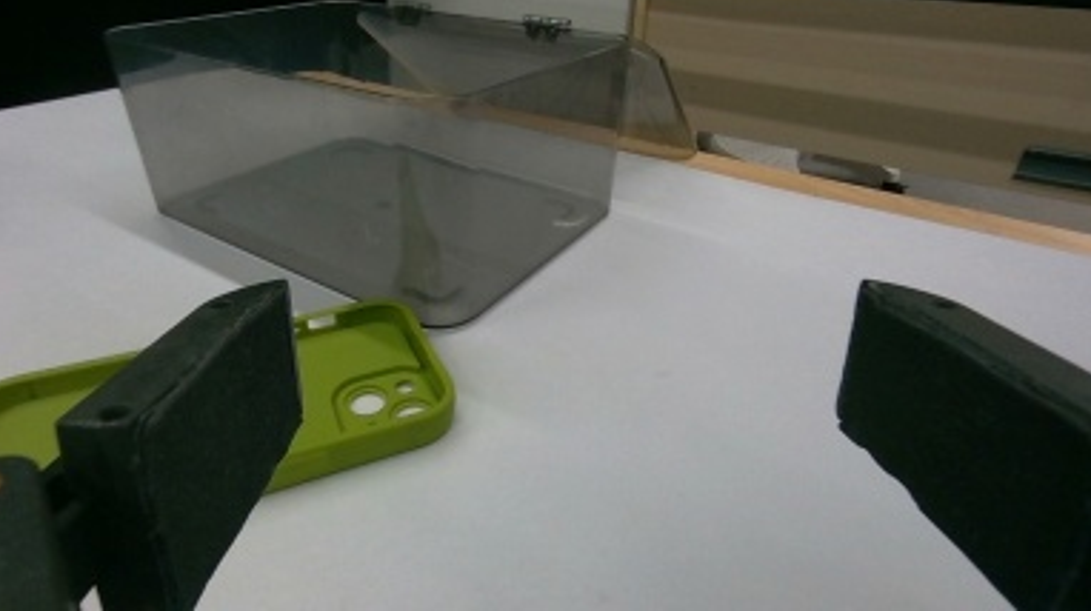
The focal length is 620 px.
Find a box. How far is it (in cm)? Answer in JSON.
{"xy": [381, 141], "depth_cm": 22.7}
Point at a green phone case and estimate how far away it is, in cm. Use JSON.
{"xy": [378, 386], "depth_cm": 22.6}
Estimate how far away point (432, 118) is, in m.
0.214
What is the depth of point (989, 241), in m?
0.347
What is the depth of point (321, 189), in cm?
25.9
